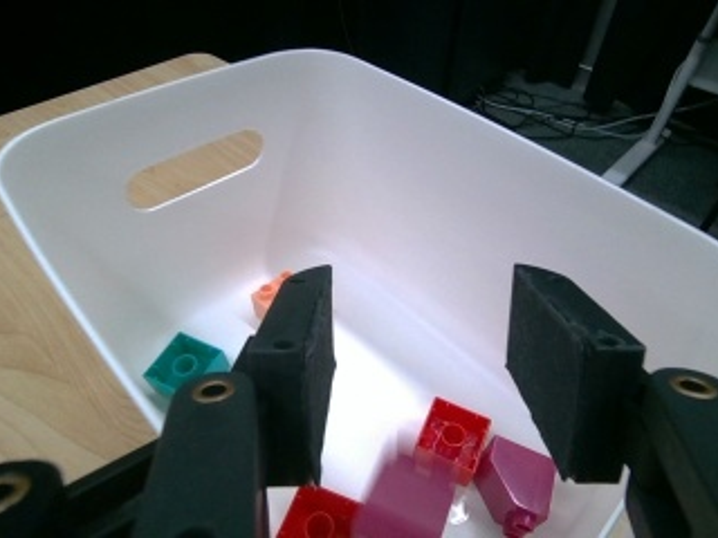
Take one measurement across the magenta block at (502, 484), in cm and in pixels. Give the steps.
Physical size ≈ 3.5 cm
Opposite edges: (477, 475), (548, 503)
Size in the image = √((548 - 477)² + (503 - 475)²) = 76 px
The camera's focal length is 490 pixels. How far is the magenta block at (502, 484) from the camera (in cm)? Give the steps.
Distance from the camera = focal length · physical size / size in the image = 490 · 3.5 / 76 = 22.6 cm
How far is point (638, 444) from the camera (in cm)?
6.8
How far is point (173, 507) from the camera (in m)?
0.048
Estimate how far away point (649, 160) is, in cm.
168.1
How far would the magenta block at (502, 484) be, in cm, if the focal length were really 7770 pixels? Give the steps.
Distance from the camera = focal length · physical size / size in the image = 7770 · 3.5 / 76 = 357.8 cm
